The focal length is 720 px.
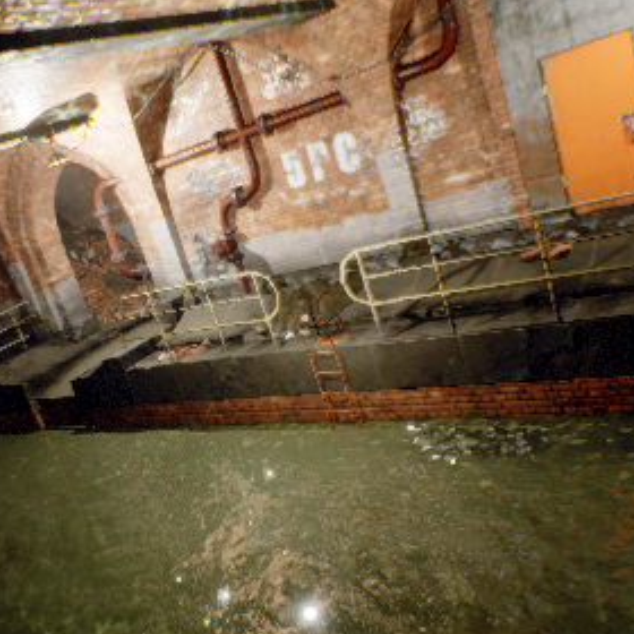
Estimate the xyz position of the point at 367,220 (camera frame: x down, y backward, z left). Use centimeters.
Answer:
(-153, -1206, -73)

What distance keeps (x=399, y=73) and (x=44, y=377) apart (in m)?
9.56

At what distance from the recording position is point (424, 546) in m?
11.0

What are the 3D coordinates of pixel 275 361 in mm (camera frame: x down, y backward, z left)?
(686, -11009, 699)

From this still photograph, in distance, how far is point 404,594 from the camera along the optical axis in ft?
37.9

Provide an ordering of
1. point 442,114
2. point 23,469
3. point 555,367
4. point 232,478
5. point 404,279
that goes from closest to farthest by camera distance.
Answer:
1. point 555,367
2. point 442,114
3. point 404,279
4. point 232,478
5. point 23,469

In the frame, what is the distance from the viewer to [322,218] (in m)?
12.4

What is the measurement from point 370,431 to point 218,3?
20.0 ft

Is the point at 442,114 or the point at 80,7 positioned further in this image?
the point at 442,114

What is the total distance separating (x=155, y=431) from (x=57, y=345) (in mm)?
5190

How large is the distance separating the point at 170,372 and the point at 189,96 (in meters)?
4.89

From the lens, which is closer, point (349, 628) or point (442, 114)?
point (442, 114)

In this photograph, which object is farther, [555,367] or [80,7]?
[555,367]

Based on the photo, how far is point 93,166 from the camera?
1452 centimetres

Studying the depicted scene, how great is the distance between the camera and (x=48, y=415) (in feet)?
49.2

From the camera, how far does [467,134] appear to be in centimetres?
1084

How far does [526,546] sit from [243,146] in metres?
7.59

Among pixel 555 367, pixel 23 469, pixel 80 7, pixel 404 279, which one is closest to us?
pixel 80 7

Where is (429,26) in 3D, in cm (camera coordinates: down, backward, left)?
(-385, -1019, -140)

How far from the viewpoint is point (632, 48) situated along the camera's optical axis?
9527 millimetres

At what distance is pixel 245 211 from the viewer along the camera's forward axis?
13120 mm

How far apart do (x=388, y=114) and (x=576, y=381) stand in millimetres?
4654

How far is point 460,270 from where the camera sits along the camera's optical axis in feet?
36.6
